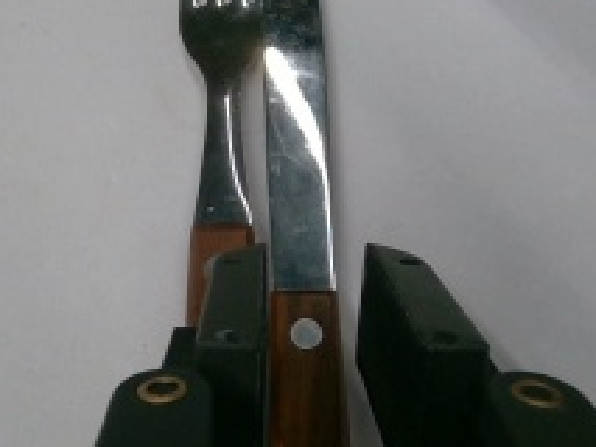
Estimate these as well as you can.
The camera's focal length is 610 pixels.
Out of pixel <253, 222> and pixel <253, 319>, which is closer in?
pixel <253, 319>

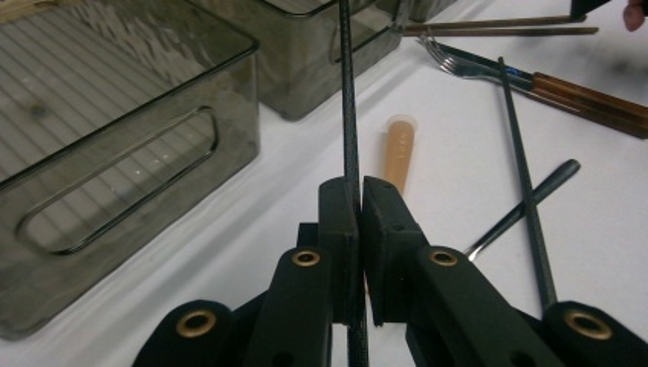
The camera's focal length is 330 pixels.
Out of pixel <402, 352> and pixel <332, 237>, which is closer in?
pixel <332, 237>

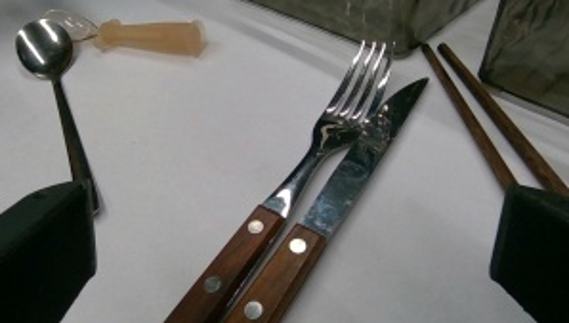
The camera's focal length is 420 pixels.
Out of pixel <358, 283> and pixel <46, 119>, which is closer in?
pixel <358, 283>

